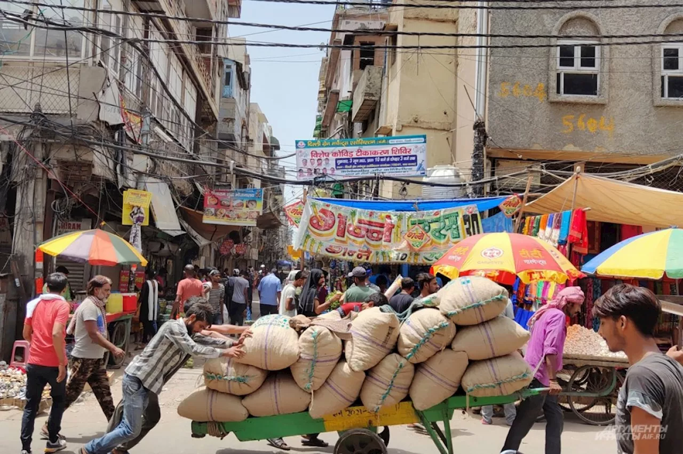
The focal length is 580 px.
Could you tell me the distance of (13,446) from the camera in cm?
591

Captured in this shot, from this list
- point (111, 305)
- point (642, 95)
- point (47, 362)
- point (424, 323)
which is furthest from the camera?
point (642, 95)

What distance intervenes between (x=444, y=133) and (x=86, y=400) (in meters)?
11.9

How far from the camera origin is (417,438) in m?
6.68

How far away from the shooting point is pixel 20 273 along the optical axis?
10.4 metres

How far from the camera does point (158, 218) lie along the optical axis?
48.6 ft

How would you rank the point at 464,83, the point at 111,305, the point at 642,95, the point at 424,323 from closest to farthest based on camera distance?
the point at 424,323 → the point at 111,305 → the point at 642,95 → the point at 464,83

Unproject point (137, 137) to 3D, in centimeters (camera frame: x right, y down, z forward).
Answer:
(-481, -212, 1373)

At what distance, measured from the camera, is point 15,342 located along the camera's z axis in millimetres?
8992

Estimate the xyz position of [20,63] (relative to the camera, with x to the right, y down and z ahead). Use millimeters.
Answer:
(-6408, -3265, 11609)

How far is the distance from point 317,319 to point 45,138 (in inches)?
327

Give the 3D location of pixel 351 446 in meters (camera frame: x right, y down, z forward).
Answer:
(0.08, 1.87, 4.94)

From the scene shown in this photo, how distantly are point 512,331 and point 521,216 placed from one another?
5.03 m

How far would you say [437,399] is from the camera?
4.59 m

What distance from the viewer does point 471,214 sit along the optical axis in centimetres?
1016

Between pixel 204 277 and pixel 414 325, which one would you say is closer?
pixel 414 325

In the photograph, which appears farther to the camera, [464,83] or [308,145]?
[464,83]

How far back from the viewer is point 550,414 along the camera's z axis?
5043 mm

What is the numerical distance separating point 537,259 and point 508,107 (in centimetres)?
633

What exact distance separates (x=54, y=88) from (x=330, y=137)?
31.0 metres

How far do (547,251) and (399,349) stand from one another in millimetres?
3501

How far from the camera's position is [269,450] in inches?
240

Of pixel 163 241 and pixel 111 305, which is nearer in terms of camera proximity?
pixel 111 305
